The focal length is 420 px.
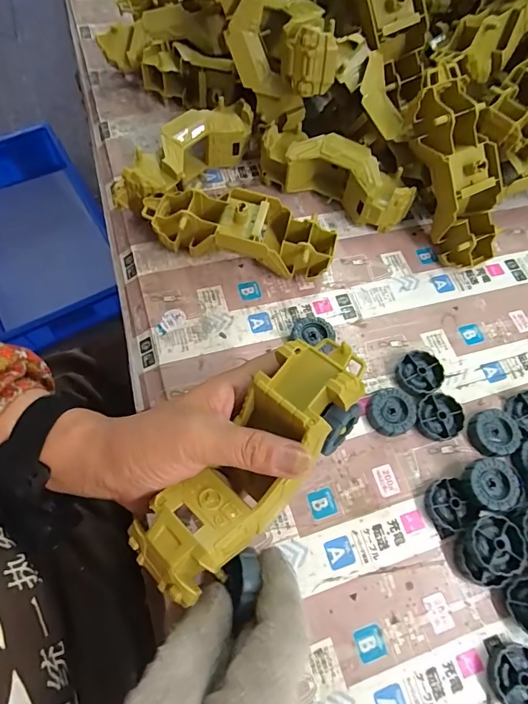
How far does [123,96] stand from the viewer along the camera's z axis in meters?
0.521

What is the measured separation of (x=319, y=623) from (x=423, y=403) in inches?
7.30

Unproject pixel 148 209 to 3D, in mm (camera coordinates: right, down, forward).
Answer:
(-107, -132, 392)

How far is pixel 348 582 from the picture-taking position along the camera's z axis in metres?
0.309

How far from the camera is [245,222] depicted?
38.2cm

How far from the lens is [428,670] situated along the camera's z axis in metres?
0.293

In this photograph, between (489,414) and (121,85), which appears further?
(121,85)

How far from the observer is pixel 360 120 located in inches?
16.70

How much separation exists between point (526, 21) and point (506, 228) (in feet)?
0.621

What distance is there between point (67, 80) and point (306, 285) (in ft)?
5.944

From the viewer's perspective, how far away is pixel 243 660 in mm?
206

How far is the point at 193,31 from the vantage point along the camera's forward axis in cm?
49.7

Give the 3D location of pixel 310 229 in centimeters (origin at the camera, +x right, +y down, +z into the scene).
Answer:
(4.4, -11.4, 39.4)

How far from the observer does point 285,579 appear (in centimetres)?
23.8

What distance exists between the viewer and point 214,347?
0.376 m

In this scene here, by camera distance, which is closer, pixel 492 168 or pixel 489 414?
pixel 489 414

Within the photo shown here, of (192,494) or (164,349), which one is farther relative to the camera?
(164,349)

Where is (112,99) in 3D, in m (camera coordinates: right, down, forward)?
(-0.186, -0.310, 0.520)

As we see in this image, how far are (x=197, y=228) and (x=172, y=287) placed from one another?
60 mm

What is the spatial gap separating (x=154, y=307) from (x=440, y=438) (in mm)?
275

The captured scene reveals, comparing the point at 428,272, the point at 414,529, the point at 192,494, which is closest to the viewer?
the point at 192,494

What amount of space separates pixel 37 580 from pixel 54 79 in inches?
78.27

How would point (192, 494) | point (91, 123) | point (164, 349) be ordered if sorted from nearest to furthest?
point (192, 494) → point (164, 349) → point (91, 123)
